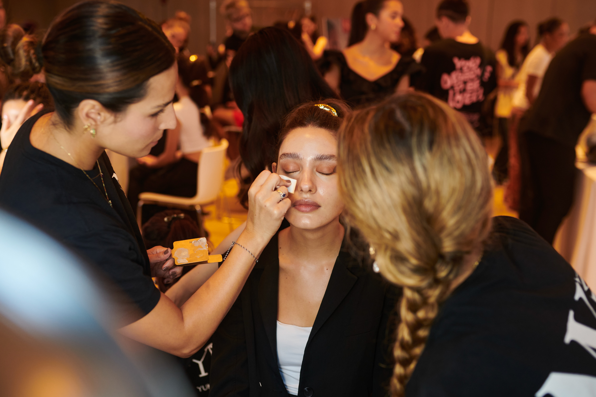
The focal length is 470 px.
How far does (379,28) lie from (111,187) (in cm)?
207

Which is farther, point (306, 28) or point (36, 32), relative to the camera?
point (306, 28)

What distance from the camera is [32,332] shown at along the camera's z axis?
0.95 meters

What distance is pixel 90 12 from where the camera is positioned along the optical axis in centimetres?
89

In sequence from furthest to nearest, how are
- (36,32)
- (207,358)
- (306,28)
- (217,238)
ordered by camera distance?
(306,28) > (217,238) > (36,32) > (207,358)

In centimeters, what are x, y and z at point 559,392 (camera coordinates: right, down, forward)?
(38, 28, 69)

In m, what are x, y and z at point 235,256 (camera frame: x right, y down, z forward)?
(-0.14, 0.13, 1.08)

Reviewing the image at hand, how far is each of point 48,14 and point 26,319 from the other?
811 centimetres

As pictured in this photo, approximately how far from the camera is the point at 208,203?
11.1 feet

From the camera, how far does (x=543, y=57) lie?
4.25 m

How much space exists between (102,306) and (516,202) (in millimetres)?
3170

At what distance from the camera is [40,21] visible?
7.42 metres

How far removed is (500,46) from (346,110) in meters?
5.52

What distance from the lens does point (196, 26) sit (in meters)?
8.17

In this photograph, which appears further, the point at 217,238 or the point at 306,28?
the point at 306,28

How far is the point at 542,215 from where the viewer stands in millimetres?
2951

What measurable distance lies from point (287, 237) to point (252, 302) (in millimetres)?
239

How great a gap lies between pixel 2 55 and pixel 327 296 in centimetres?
182

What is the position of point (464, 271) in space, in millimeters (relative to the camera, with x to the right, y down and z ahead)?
(278, 121, 787)

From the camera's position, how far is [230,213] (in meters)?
4.41

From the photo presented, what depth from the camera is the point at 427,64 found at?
10.4 feet

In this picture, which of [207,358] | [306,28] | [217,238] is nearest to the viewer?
[207,358]

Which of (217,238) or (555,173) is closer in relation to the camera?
(555,173)
